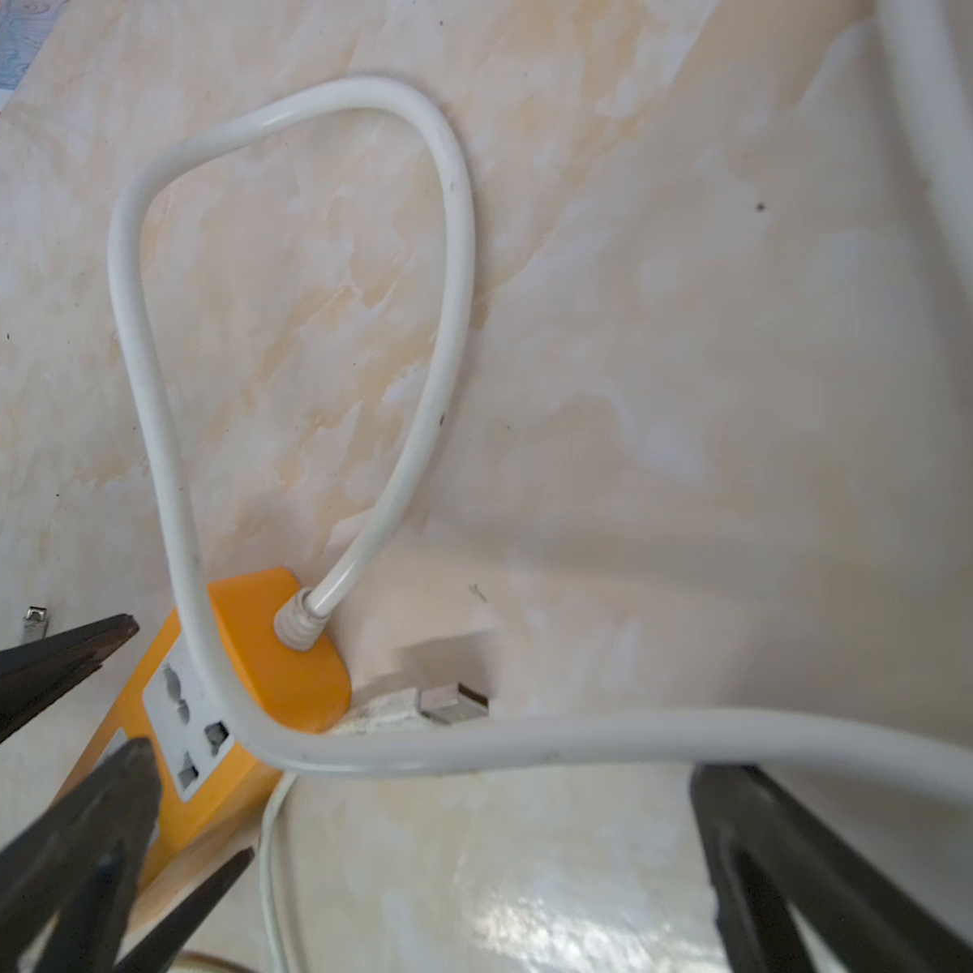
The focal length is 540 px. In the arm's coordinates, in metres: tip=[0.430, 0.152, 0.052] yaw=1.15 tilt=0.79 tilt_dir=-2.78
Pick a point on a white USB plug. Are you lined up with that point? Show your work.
White USB plug: pixel (452, 700)
Spot straight below the gripper: (526, 710)
Gap right in the picture: about -0.018 m
Gap up in the picture: about -0.001 m
Picture right, in the arm's axes = (cos(yaw), sin(yaw)) = (cos(1.15), sin(1.15)) = (0.408, 0.913)
Picture up, in the arm's axes = (-sin(yaw), cos(yaw)) = (-0.913, 0.408)
Move = gap right * picture right + gap up * picture up = -0.018 * (0.408, 0.913) + (-0.001) * (-0.913, 0.408) = (-0.006, -0.017) m
Goal = tip + move = (0.430, 0.152) + (-0.006, -0.017) = (0.424, 0.135) m
Distance to move = sqrt((-0.006)^2 + (-0.017)^2) = 0.018 m
Lined up (within 0.02 m)? 0.018 < 0.02, so yes
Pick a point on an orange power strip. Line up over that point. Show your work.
Orange power strip: pixel (291, 675)
Spot straight below the gripper: (526, 710)
Gap right in the picture: about -0.058 m
Gap up in the picture: about 0.002 m
Picture right, in the arm's axes = (cos(yaw), sin(yaw)) = (cos(1.15), sin(1.15)) = (0.408, 0.913)
Picture up, in the arm's axes = (-sin(yaw), cos(yaw)) = (-0.913, 0.408)
Move = gap right * picture right + gap up * picture up = -0.058 * (0.408, 0.913) + 0.002 * (-0.913, 0.408) = (-0.025, -0.052) m
Goal = tip + move = (0.430, 0.152) + (-0.025, -0.052) = (0.405, 0.100) m
Distance to move = sqrt((-0.025)^2 + (-0.052)^2) = 0.058 m
Lined up before moving (within 0.02 m)? 0.058 >= 0.02, so no
